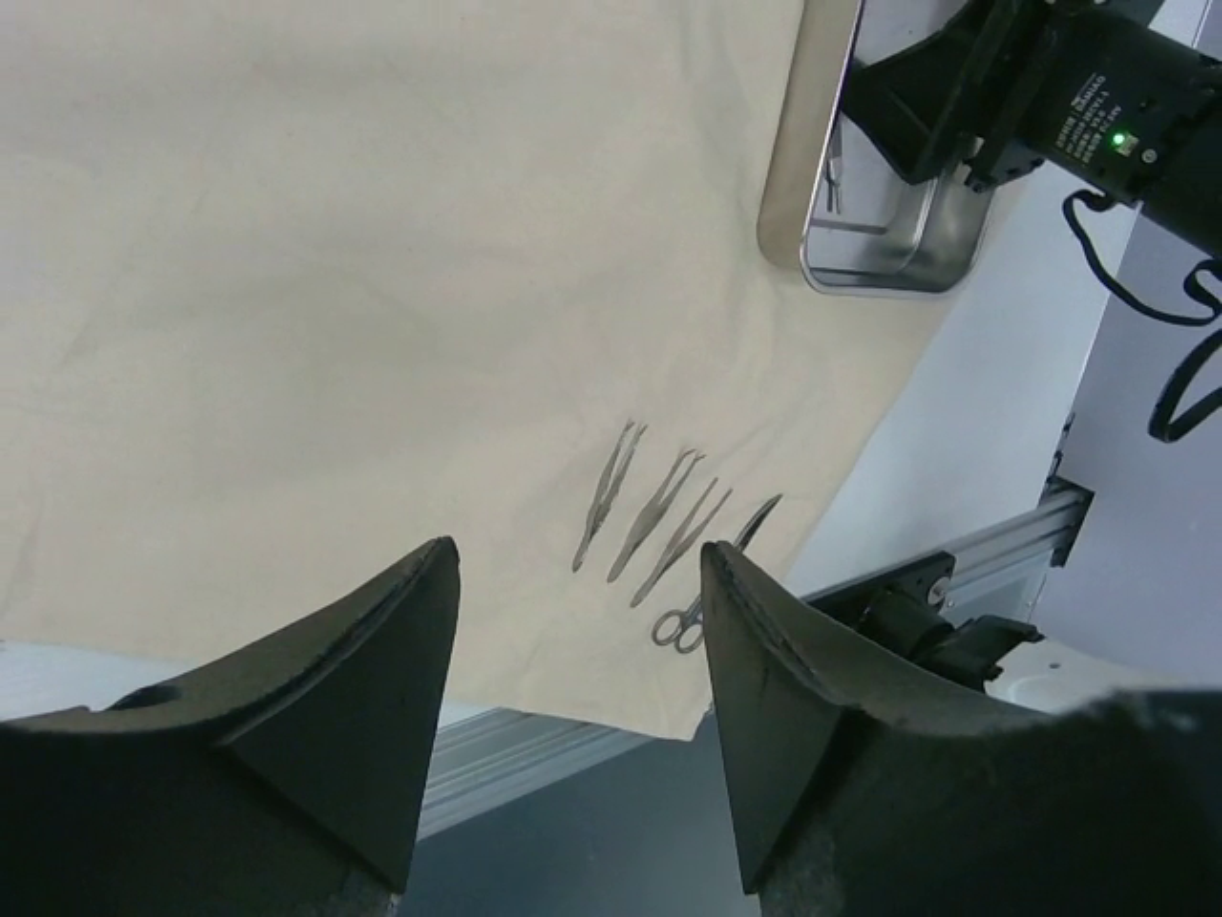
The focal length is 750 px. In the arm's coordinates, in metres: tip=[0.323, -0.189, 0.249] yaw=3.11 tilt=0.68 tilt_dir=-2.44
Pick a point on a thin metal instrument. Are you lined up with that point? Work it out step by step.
Thin metal instrument: at (684, 535)
Where the gripper would land if it went straight down: (331, 310)
Offset right in the picture ≈ 0.201 m
Offset up in the picture ≈ -0.177 m
Picture right, in the arm's axes = (cos(yaw), sin(yaw)) = (cos(3.11), sin(3.11)) = (-1.000, 0.032)
Picture up, in the arm's axes = (-sin(yaw), cos(yaw)) = (-0.032, -1.000)
Move = offset right · picture right + offset up · picture up = 0.201 · (-1.000, 0.032) + (-0.177) · (-0.032, -1.000) = (-0.195, 0.183) m
Goal = tip + move = (0.323, -0.189) + (-0.195, 0.183) = (0.128, -0.006) m
Distance to move = √((-0.195)² + 0.183²) = 0.267 m
Lined up (within 0.02 m)? 0.267 ≥ 0.02, so no
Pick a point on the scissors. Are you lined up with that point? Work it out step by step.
Scissors: at (673, 629)
Where the gripper would land if it went straight down: (331, 310)
Offset right in the picture ≈ 0.197 m
Offset up in the picture ≈ -0.255 m
Picture right, in the arm's axes = (cos(yaw), sin(yaw)) = (cos(3.11), sin(3.11)) = (-1.000, 0.032)
Picture up, in the arm's axes = (-sin(yaw), cos(yaw)) = (-0.032, -1.000)
Move = offset right · picture right + offset up · picture up = 0.197 · (-1.000, 0.032) + (-0.255) · (-0.032, -1.000) = (-0.189, 0.261) m
Goal = tip + move = (0.323, -0.189) + (-0.189, 0.261) = (0.134, 0.072) m
Distance to move = √((-0.189)² + 0.261²) = 0.322 m
Lined up (within 0.02 m)? 0.322 ≥ 0.02, so no
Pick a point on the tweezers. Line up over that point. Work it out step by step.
Tweezers: at (652, 514)
Where the gripper would land if it went straight down: (331, 310)
Offset right in the picture ≈ 0.174 m
Offset up in the picture ≈ -0.154 m
Picture right, in the arm's axes = (cos(yaw), sin(yaw)) = (cos(3.11), sin(3.11)) = (-1.000, 0.032)
Picture up, in the arm's axes = (-sin(yaw), cos(yaw)) = (-0.032, -1.000)
Move = offset right · picture right + offset up · picture up = 0.174 · (-1.000, 0.032) + (-0.154) · (-0.032, -1.000) = (-0.169, 0.160) m
Goal = tip + move = (0.323, -0.189) + (-0.169, 0.160) = (0.154, -0.029) m
Distance to move = √((-0.169)² + 0.160²) = 0.233 m
Already lined up (within 0.02 m)? 0.233 ≥ 0.02, so no
